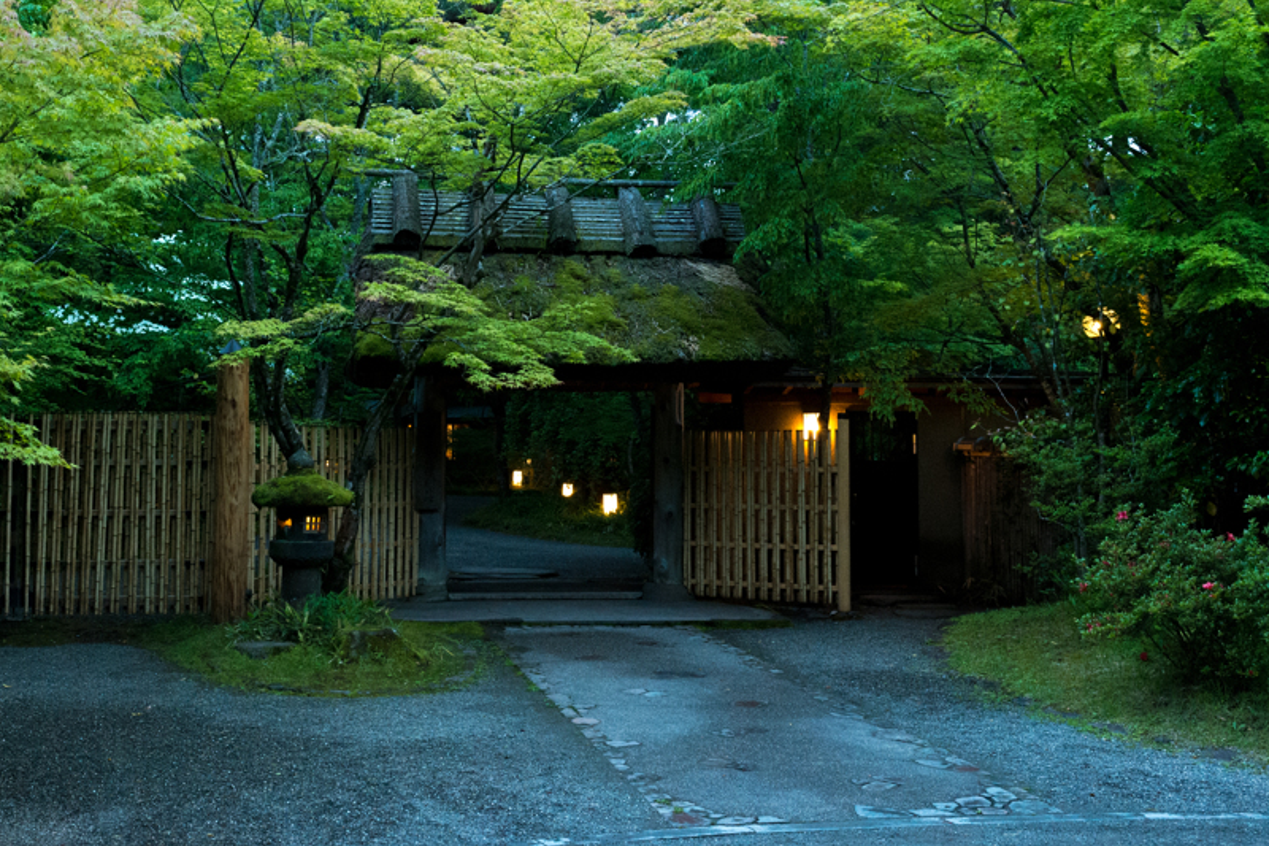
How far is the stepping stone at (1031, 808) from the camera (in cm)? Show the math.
Edge pixels: (1009, 809), (1059, 809)
Physical size ≈ 22.9 cm
Size in pixels = 1059 − 1009 = 50 px
Focal length ≈ 1110 px
Distance from the camera = focal length × physical size / size in pixels = 1110 × 22.9 / 50 = 508.4 cm
